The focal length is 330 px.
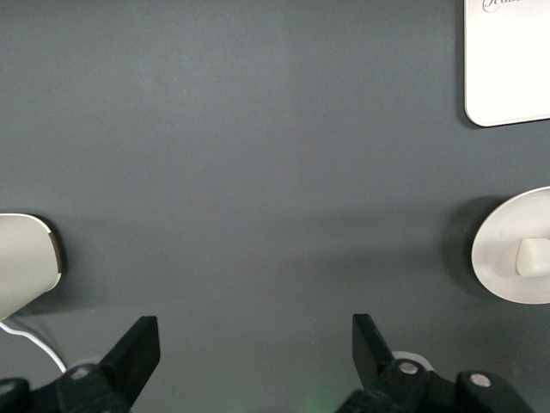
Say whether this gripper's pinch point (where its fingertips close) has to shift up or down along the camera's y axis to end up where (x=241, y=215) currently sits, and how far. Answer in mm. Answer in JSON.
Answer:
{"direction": "up", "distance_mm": 54}

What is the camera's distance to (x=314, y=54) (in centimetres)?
48.4

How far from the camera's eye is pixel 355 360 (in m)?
0.145

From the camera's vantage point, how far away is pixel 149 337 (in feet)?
0.460

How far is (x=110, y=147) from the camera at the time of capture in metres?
0.515

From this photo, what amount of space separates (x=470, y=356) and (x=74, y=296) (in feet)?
2.332

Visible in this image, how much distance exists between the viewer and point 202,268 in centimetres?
56.0

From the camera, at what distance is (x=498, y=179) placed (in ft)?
1.722

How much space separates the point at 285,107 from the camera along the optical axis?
50.1cm

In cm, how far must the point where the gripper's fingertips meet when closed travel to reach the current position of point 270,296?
41.6

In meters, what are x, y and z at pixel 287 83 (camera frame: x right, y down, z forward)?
(0.014, -0.187, 0.494)

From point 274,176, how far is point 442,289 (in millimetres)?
346

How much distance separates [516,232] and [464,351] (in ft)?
0.758

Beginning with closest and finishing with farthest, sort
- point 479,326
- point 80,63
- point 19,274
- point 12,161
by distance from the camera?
point 19,274 → point 80,63 → point 12,161 → point 479,326

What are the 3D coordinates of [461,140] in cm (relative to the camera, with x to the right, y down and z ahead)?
(28.3, -10.7, 51.1)

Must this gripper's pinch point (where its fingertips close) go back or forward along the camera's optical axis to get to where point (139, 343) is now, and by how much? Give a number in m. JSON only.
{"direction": "back", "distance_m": 0.035}

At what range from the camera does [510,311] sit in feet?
1.892

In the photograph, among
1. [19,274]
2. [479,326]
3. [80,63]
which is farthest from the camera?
[479,326]

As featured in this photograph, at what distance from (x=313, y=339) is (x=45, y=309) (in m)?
0.473

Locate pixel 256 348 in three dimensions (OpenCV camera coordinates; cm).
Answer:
(-3.8, 24.8, 59.5)

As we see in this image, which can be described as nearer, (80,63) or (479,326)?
(80,63)

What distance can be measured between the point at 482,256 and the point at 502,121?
213 millimetres

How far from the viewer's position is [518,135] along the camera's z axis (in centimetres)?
50.9

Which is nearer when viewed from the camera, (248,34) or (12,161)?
(248,34)

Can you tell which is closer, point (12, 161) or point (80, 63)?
point (80, 63)

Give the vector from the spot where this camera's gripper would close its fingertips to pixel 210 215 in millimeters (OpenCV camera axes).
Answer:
(-99, -54, 375)

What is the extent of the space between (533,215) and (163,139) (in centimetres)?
59.7
